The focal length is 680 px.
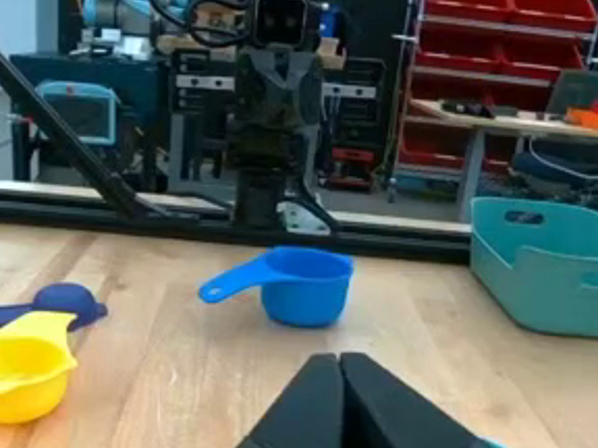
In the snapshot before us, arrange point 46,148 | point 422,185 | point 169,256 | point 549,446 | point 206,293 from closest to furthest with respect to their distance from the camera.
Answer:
point 549,446, point 206,293, point 169,256, point 46,148, point 422,185

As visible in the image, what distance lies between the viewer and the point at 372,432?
0.079 m

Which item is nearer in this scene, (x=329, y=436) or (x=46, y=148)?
(x=329, y=436)

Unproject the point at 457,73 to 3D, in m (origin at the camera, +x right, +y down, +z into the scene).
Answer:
(0.886, -0.840, 3.883)

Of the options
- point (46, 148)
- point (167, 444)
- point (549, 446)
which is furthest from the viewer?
point (46, 148)

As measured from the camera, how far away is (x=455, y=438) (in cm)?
7.3

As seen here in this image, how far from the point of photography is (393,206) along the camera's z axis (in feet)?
11.747

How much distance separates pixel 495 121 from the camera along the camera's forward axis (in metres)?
3.159

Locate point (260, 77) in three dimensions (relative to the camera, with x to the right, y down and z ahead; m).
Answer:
(-0.032, -0.117, 0.551)

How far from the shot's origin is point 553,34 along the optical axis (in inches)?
156.97

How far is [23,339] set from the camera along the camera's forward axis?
41.7 centimetres

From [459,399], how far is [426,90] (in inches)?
143.71

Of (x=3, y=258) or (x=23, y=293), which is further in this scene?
(x=3, y=258)

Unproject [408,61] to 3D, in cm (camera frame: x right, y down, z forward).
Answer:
(60.7, -91.3, 388.6)

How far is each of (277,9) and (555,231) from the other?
39.2 centimetres

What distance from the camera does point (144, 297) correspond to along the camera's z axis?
1.890 feet

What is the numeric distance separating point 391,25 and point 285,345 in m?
3.619

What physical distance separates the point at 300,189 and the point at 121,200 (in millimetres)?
198

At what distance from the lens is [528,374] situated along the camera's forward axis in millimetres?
524

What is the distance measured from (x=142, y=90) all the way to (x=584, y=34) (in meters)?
2.739

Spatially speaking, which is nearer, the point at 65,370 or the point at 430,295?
the point at 65,370

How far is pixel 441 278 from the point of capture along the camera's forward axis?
27.99 inches

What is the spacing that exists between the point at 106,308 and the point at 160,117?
215.7cm
